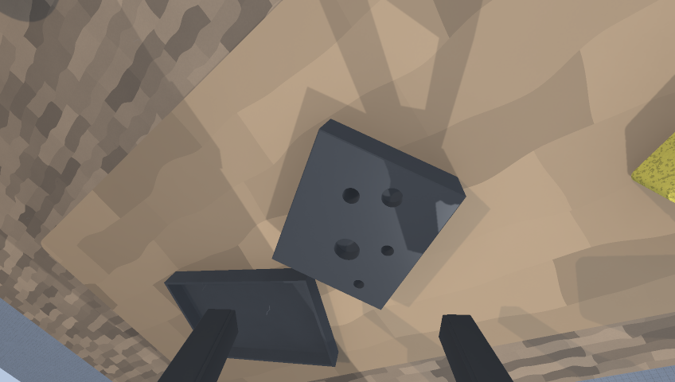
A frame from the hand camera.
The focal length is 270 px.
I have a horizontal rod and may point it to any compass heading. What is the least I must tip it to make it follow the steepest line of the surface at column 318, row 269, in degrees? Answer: 0
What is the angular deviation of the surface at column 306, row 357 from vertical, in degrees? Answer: 0
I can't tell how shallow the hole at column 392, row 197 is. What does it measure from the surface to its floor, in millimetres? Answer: 5
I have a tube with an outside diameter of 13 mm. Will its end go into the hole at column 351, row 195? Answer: No.
